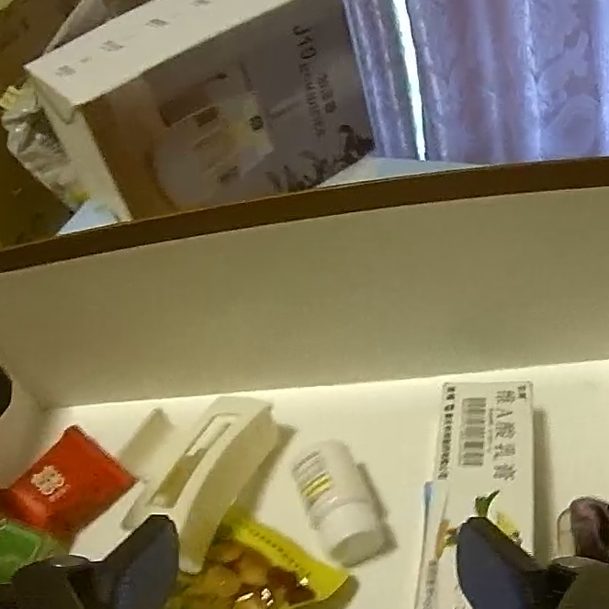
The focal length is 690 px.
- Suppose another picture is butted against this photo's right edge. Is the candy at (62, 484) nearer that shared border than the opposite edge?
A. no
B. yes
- A
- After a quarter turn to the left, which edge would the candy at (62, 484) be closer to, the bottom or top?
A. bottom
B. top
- A
